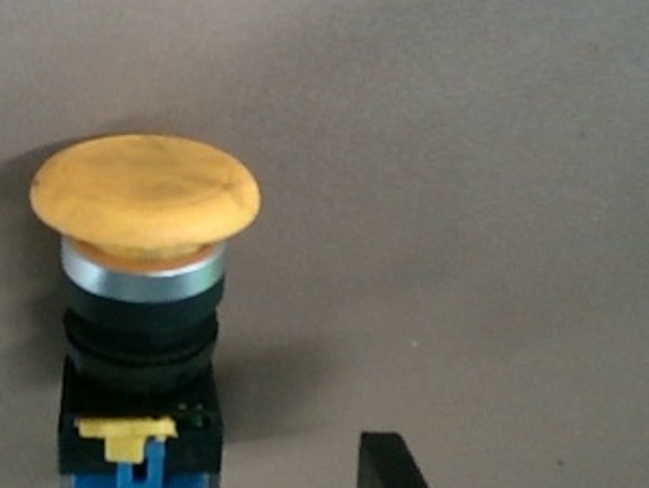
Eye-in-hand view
Is the point at 488,125 farther from the camera than the point at 99,35, or is it the other way around? Answer in a sentence. -> Seen from the camera, of the point at 488,125 and the point at 99,35 the further one is the point at 488,125.
dist the button at pixel 142,332 to the point at 543,44? Answer in a sentence. -> The 3D distance between the button at pixel 142,332 and the point at 543,44 comes to 9.1cm.
I need the actual distance from the point at 464,72 to the point at 406,456, not the on-screen one. Answer in a sentence. -> The point at 406,456 lies at a distance from the point at 464,72 of about 7.0cm.
From where the camera sits, does the button at pixel 142,332 lie nearer than the point at 464,72? Write 1 for yes and 0 for no. -> 1
